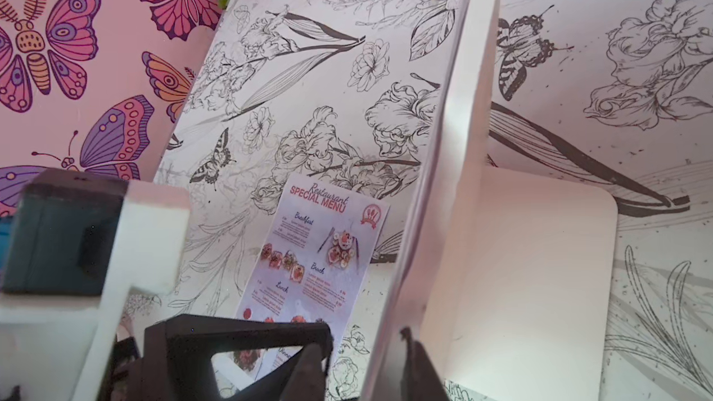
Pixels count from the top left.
wrist cam: the point near (467,100) above or below the jaws' center line, how far
Answer in meters. No need to be exact. Around 0.05 metres up, I think.
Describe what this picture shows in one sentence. A restaurant menu and a pale, round-cornered object lie on a white surface printed with flowers and butterflies, with black and white gripper parts at the lower left and a long, pale, thin-edged object across the middle.
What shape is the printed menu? Rectangular
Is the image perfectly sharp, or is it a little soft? A little soft
